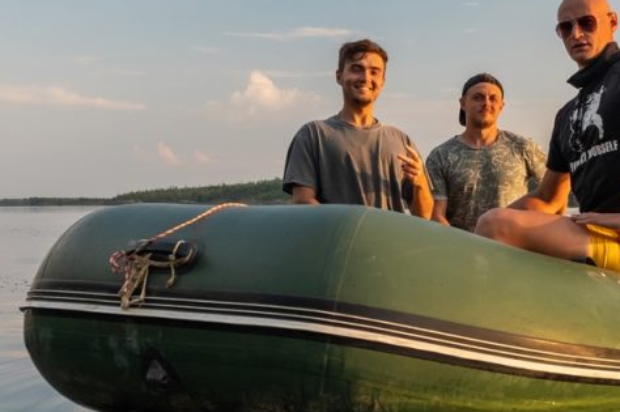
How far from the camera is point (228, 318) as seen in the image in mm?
3430

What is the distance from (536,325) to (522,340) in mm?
106

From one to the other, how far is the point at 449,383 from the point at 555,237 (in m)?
0.94

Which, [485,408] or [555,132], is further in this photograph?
[555,132]

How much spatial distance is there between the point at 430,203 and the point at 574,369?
1.64m

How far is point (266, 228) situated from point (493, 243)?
0.99 m

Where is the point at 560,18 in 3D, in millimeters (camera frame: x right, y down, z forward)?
(1296, -975, 4232)

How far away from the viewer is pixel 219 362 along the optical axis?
11.4ft

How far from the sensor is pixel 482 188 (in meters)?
5.66

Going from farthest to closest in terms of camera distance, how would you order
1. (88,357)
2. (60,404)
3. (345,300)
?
1. (60,404)
2. (88,357)
3. (345,300)

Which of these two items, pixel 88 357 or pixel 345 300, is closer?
pixel 345 300

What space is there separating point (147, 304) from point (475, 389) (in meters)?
1.40

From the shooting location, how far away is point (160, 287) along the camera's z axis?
3.62m

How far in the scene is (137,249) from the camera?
373cm

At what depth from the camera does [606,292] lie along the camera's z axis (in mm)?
3810

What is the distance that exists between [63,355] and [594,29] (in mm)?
2967

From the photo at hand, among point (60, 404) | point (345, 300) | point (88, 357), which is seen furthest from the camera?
point (60, 404)

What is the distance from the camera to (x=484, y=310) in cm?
338

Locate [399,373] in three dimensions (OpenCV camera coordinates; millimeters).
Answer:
(350, 653, 3273)

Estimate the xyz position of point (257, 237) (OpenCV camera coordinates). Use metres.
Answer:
(-0.21, 0.13, 3.57)

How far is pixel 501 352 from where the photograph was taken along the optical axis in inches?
133

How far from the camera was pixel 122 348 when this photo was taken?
3.76 metres

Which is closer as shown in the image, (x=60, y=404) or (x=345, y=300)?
(x=345, y=300)
